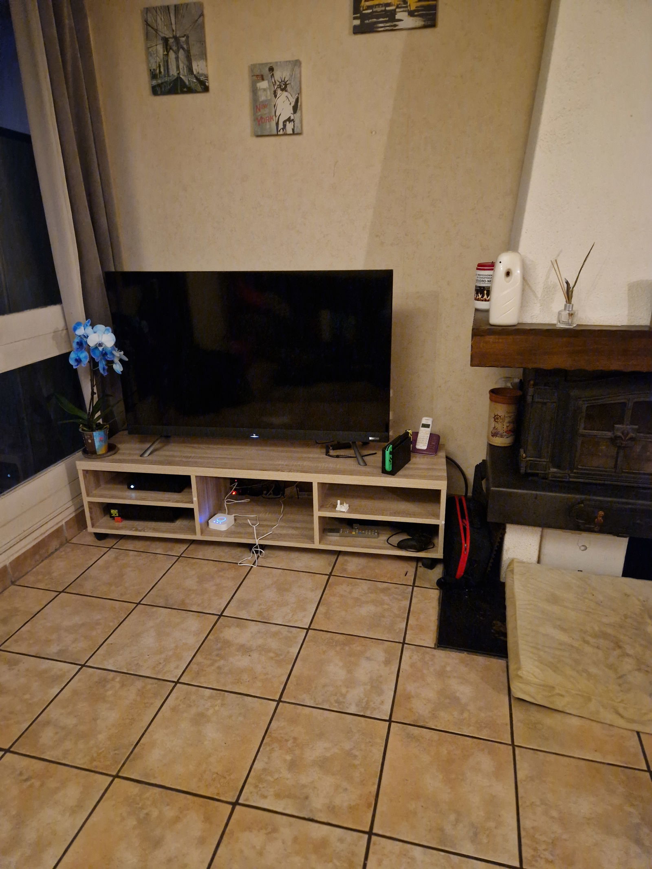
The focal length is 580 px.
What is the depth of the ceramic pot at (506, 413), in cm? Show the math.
Opposite edges: (505, 387), (502, 446)
True size parallel to the image plane ≈ 26.0 cm
Size in pixels = √((505 − 502)² + (446 − 387)²) = 59 px
Distance = focal length × true size / size in pixels = 580 × 26.0 / 59 = 255.6 cm
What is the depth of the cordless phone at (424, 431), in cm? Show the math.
Opposite edges: (427, 417), (420, 450)
True size parallel to the image plane ≈ 15.3 cm
Size in pixels = √((427 − 420)² + (450 − 417)²) = 34 px
Distance = focal length × true size / size in pixels = 580 × 15.3 / 34 = 261.0 cm
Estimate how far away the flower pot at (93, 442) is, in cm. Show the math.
Opposite edges: (79, 425), (107, 452)
True size parallel to the image plane ≈ 16.9 cm
Size in pixels = √((107 − 79)² + (452 − 425)²) = 39 px
Distance = focal length × true size / size in pixels = 580 × 16.9 / 39 = 251.3 cm
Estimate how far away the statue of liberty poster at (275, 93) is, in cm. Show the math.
Opposite edges: (276, 61), (275, 135)
True size parallel to the image plane ≈ 29.9 cm
Size in pixels = √((276 − 275)² + (135 − 61)²) = 74 px
Distance = focal length × true size / size in pixels = 580 × 29.9 / 74 = 234.4 cm
